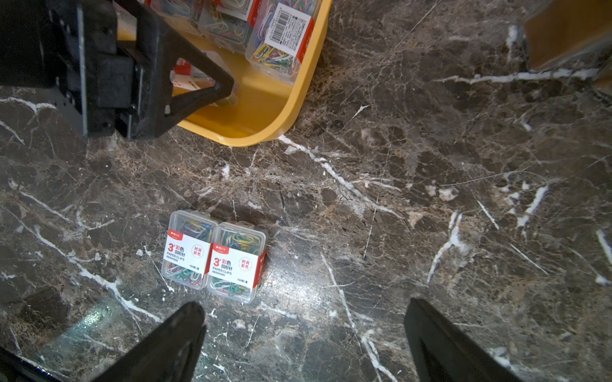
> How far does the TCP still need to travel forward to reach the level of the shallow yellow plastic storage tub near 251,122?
about 6.4 inches
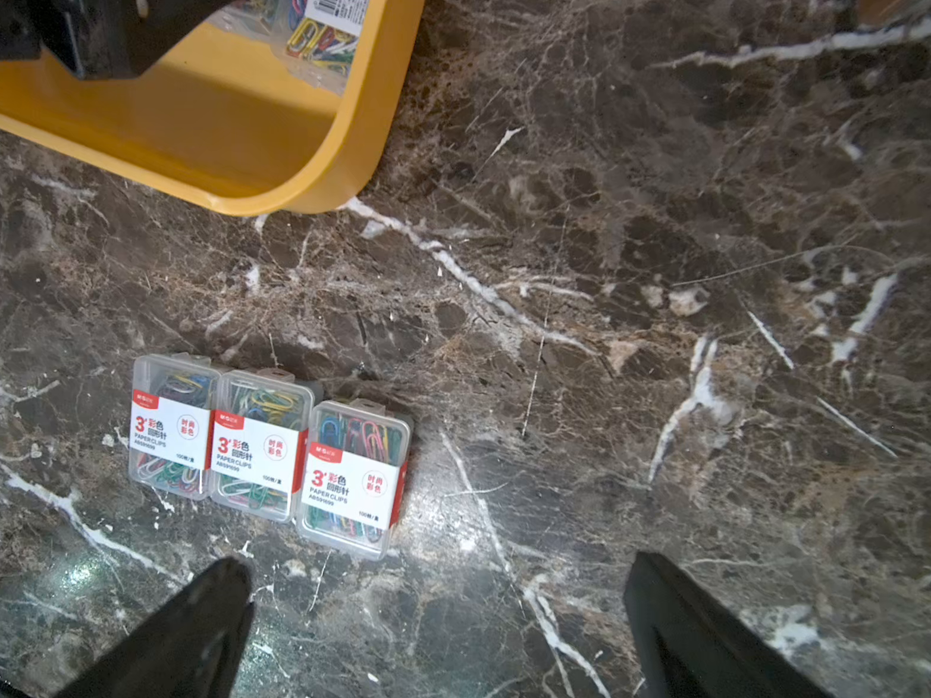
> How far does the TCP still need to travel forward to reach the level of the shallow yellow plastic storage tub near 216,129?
about 7.0 inches
